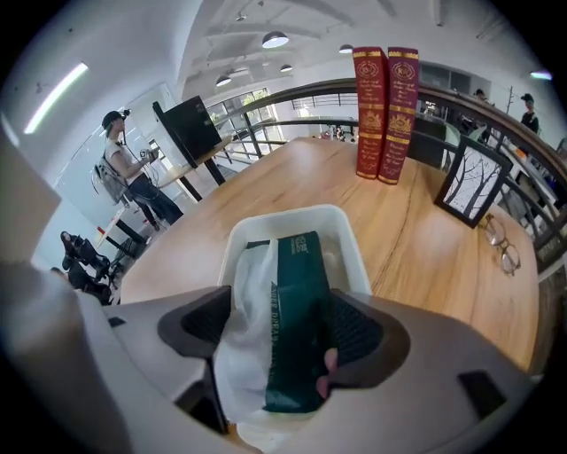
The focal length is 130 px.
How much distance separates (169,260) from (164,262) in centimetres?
2.5

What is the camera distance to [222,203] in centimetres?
37.6

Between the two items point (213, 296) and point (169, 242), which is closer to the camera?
point (213, 296)

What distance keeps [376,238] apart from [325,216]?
13.1 centimetres

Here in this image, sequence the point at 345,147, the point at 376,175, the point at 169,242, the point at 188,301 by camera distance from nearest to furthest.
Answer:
the point at 188,301 < the point at 376,175 < the point at 169,242 < the point at 345,147

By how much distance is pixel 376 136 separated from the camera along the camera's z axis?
20.3 cm

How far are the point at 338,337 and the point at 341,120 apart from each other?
35.97 inches

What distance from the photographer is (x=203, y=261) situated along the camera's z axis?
0.856ft

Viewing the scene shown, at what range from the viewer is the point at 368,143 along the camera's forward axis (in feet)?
0.729

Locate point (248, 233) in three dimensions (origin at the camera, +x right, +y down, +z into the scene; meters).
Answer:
(-0.038, 0.010, 0.148)

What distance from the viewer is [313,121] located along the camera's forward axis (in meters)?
0.743

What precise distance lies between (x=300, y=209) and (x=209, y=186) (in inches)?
115.86

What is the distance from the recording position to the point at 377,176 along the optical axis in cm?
26.6

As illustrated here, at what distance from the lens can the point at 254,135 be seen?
1.354 m

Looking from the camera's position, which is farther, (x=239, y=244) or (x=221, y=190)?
(x=221, y=190)

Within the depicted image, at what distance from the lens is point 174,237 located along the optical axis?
350mm

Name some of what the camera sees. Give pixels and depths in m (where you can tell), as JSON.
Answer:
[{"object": "dark railing", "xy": [293, 93]}, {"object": "white holder", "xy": [293, 211], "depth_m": 0.136}, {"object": "tissue pack", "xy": [297, 292]}]

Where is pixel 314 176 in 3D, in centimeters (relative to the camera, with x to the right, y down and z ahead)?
(8.4, -13.1, 34.2)
